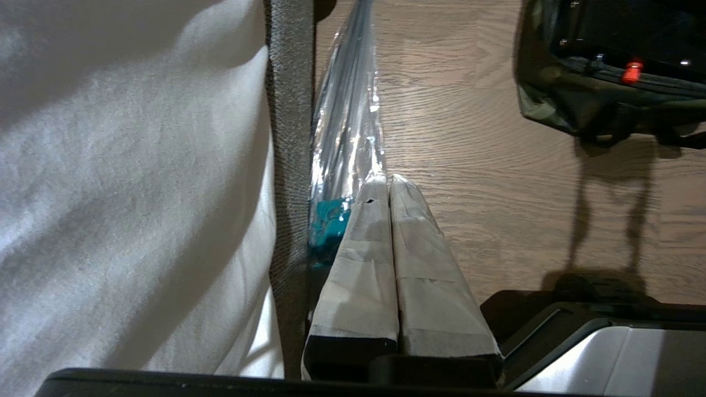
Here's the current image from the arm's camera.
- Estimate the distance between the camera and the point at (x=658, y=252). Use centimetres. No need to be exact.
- about 58 centimeters
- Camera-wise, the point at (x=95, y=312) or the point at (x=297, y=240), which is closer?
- the point at (x=95, y=312)
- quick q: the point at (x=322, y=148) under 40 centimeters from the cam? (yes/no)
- no
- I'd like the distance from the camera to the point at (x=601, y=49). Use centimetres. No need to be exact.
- about 43 centimeters
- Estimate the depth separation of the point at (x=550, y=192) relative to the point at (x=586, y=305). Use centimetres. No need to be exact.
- about 21 centimeters
